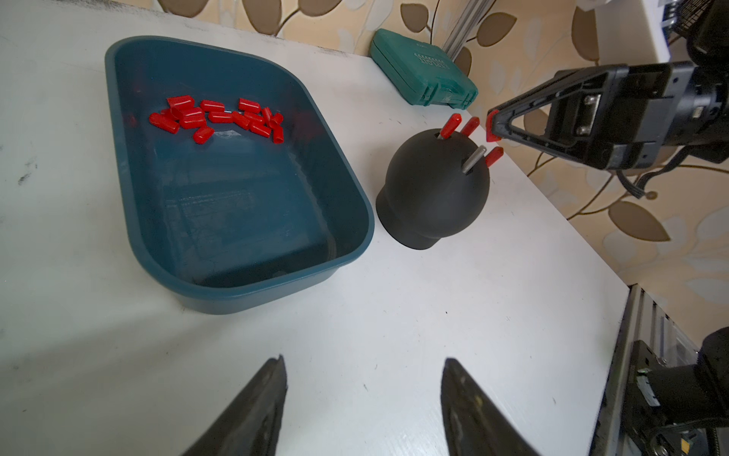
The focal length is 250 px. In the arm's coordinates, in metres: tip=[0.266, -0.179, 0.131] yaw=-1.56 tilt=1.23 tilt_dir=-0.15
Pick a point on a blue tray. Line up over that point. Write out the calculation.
Blue tray: at (249, 214)
Going straight down, the gripper lands at: (291, 415)
Offset right in the image ≈ -0.071 m
Offset up in the image ≈ 0.146 m
Image right, in the arm's axes = (cos(yaw), sin(yaw)) = (cos(-1.56), sin(-1.56)) = (0.011, -1.000)
Image up, in the arm's axes = (-sin(yaw), cos(yaw)) = (1.000, 0.011)
Move = offset right × image right + offset up × image up = -0.071 × (0.011, -1.000) + 0.146 × (1.000, 0.011) = (0.145, 0.073) m
Goal = tip + move = (0.266, -0.179) + (0.145, 0.073) = (0.411, -0.106) m
Length of the move = √(0.145² + 0.073²) = 0.162 m
Lined up already (within 0.02 m)? 0.162 ≥ 0.02, so no
